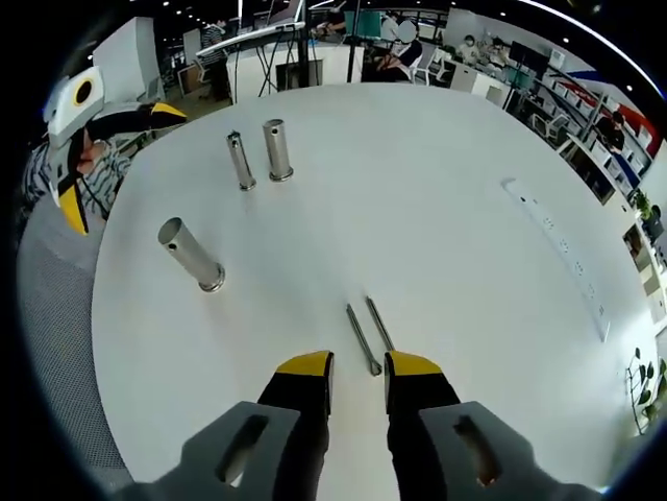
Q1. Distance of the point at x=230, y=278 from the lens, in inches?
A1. 6.1

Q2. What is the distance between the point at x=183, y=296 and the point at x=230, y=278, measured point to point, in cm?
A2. 4.7

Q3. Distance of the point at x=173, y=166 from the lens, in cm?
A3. 23.5

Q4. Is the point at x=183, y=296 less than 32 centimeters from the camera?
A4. yes

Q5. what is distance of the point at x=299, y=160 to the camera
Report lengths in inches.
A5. 9.2

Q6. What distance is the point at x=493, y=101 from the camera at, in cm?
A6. 222.7

